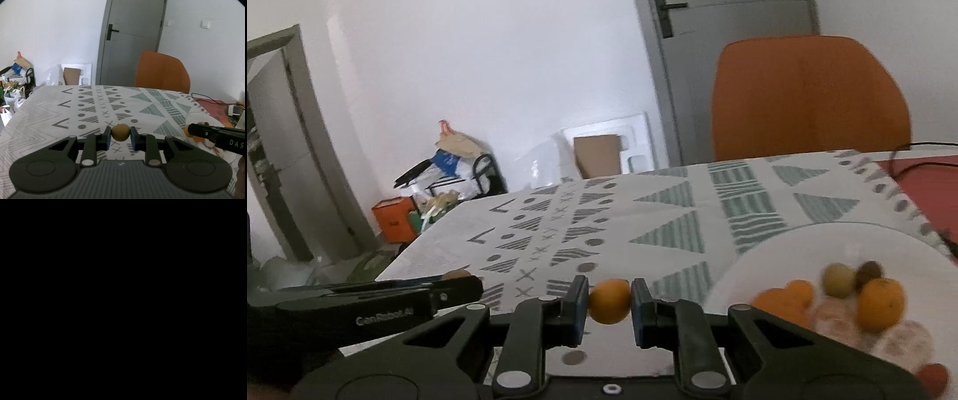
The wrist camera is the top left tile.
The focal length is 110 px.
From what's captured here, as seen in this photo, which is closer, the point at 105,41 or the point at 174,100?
the point at 174,100

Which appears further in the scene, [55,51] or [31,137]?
[55,51]

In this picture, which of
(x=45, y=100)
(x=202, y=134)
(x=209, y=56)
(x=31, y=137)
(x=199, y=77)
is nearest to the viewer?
(x=202, y=134)

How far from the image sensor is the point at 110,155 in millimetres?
196

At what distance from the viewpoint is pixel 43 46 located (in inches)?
45.98

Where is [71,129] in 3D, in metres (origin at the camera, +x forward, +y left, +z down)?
(0.228, 0.108, 0.058)

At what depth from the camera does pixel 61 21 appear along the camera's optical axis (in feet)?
3.479

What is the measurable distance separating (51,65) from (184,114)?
5.489 ft

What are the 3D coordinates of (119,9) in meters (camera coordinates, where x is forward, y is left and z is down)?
(1.150, 0.025, -1.250)

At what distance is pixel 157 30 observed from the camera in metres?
1.411

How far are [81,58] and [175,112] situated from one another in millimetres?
1438

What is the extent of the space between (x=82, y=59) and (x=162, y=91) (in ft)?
4.267

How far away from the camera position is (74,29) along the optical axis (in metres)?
1.180

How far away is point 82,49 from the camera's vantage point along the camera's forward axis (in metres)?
1.361

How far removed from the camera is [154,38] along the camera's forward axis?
147.4cm

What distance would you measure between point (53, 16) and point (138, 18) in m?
1.175

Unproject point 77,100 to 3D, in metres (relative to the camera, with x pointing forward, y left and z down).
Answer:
(0.328, 0.134, -0.005)

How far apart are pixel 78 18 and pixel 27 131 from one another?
60.03 inches

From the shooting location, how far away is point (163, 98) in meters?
0.428

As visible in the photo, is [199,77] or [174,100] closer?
[174,100]

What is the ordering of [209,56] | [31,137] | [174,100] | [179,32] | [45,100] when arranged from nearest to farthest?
[31,137]
[45,100]
[174,100]
[209,56]
[179,32]

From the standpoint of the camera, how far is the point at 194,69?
956 millimetres

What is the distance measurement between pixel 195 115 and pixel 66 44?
1.596 metres
